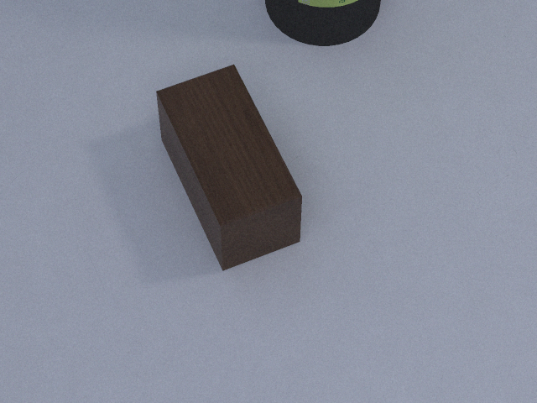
camera depth of the block located at column 229, row 167: 79 cm
camera depth of the point at column 107, row 96: 89 cm
camera depth of the point at column 146, row 214: 84 cm
camera depth of the point at column 254, row 123: 81 cm
camera depth of the point at column 87, row 98: 88 cm
camera depth of the point at column 83, row 300: 81 cm
measured depth of the point at column 190, row 194: 84 cm
